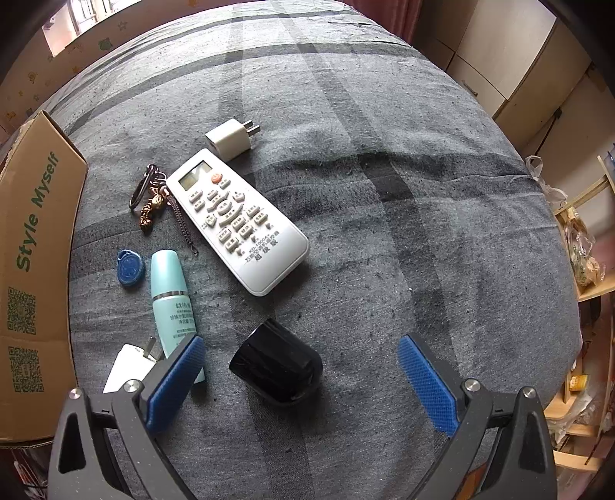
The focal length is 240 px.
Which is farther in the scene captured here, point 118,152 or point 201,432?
point 118,152

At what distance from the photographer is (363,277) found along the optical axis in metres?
0.148

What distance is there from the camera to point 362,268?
0.150 m

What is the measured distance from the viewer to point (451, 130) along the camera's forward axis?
197 millimetres

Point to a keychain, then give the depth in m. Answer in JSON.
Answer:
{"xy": [150, 200], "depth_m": 0.170}

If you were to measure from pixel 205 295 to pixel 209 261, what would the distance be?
2.4 centimetres

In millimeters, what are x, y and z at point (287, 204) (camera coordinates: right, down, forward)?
(-11, -45, 164)

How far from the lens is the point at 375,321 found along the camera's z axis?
0.458ft

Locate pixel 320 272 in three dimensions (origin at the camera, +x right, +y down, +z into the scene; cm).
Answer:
(1.1, 0.4, 14.9)

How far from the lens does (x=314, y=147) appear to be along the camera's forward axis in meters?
0.181

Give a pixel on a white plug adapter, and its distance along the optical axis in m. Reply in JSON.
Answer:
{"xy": [231, 139], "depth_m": 0.167}

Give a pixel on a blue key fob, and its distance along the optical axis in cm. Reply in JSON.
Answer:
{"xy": [130, 267], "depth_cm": 14.7}

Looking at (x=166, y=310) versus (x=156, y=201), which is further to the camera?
(x=156, y=201)

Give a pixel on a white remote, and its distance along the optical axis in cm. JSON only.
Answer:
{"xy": [236, 219], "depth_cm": 14.4}

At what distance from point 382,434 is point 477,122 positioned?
0.354m

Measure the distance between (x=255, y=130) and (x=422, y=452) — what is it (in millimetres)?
287

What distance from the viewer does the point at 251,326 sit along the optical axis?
14.1 cm

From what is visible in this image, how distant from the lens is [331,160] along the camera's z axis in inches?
7.03

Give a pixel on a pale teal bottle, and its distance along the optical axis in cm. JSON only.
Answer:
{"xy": [173, 304], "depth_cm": 12.7}

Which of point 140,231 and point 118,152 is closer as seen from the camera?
point 140,231

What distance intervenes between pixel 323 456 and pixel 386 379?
65mm

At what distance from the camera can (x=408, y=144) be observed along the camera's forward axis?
0.614ft
